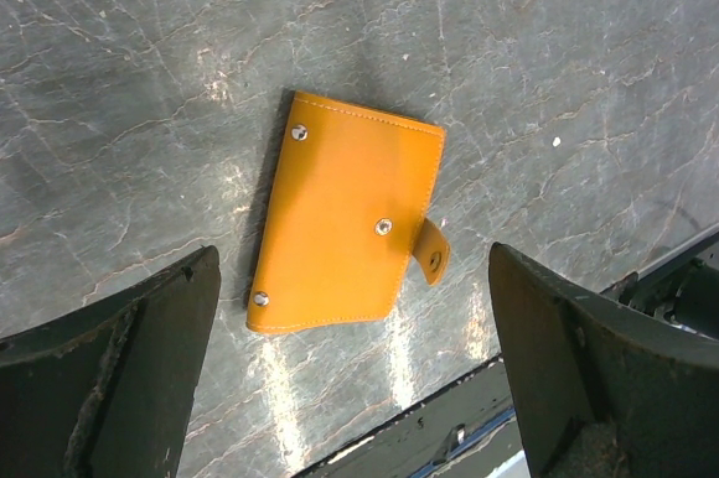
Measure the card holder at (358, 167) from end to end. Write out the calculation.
Actual size ≈ 10.3 cm
Endpoints: (339, 322), (383, 111)
Size in the image = sqrt((383 - 339)^2 + (322 - 111)^2) = 216 px
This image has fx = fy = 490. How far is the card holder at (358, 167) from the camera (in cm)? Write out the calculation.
Depth = focal length * actual size / size in the image = 490 * 10.3 / 216 = 23.4 cm
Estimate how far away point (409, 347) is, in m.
0.29
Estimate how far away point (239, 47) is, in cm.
18.3
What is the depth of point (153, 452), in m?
0.10
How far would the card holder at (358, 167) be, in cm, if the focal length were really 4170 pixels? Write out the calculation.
Depth = focal length * actual size / size in the image = 4170 * 10.3 / 216 = 198.8 cm
